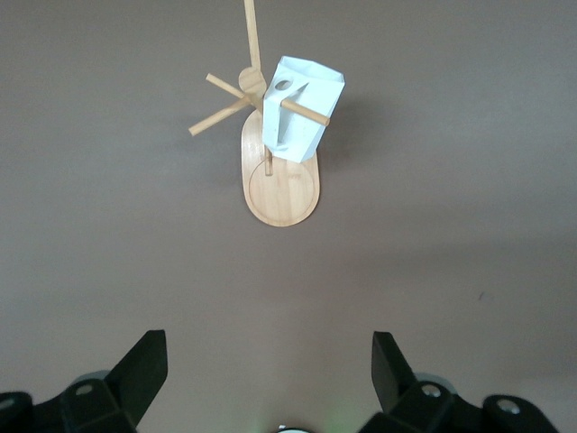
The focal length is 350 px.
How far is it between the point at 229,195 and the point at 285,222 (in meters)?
0.12

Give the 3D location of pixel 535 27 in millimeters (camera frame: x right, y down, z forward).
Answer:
(412, -326, 587)

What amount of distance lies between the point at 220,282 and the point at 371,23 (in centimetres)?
53.7

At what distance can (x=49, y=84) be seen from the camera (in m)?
0.63

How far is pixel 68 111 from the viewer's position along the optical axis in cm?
63.5

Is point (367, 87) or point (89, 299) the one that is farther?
point (89, 299)

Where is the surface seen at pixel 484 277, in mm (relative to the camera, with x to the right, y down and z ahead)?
(359, 106, 645)

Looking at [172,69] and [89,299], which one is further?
[89,299]

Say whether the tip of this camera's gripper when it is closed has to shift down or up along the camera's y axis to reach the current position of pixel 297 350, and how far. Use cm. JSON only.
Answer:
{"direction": "down", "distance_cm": 19.0}

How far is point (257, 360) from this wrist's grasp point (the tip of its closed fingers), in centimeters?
56.3

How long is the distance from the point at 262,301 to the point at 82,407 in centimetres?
58.1

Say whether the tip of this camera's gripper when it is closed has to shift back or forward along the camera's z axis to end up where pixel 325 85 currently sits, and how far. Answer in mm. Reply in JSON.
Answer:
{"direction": "forward", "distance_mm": 212}

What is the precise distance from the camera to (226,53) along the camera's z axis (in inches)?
24.11

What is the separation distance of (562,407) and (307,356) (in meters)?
0.50

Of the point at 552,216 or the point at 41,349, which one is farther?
the point at 41,349

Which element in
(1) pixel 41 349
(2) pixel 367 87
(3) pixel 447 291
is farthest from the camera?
(1) pixel 41 349

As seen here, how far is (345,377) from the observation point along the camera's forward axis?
26.80 inches

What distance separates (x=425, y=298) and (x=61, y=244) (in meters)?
0.70

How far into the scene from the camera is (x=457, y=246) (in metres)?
0.64

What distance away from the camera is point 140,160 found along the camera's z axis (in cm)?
64.3

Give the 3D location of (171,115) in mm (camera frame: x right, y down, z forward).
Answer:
(-216, -189, 630)

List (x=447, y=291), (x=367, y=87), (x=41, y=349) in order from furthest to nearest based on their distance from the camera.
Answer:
(x=41, y=349) > (x=447, y=291) > (x=367, y=87)

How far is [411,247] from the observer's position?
25.35 inches

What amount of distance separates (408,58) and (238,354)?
2.065 feet

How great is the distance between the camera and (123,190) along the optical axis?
25.63 inches

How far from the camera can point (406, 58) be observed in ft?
1.98

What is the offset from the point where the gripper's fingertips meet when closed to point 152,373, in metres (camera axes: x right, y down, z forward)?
(-0.044, -0.002, -0.028)
